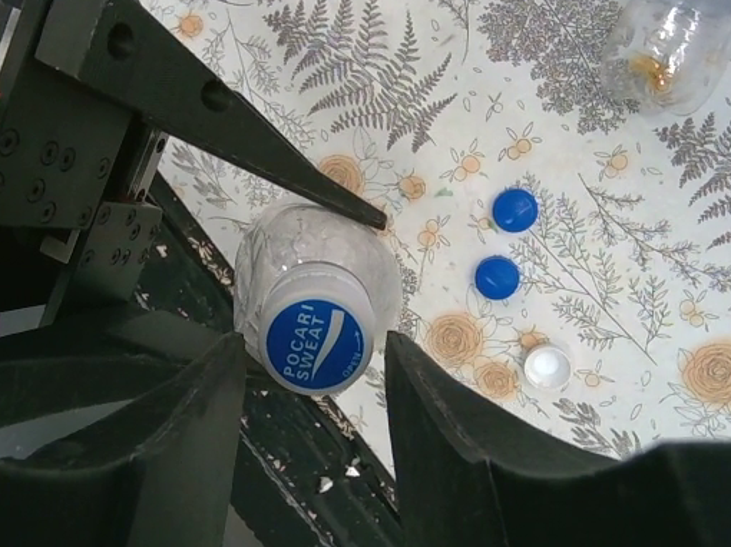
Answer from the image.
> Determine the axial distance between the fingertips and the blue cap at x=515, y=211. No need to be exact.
19 cm
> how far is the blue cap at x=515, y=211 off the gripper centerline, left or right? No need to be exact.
13 cm to the right
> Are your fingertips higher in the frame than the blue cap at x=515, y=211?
no
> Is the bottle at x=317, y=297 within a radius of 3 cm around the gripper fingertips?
yes
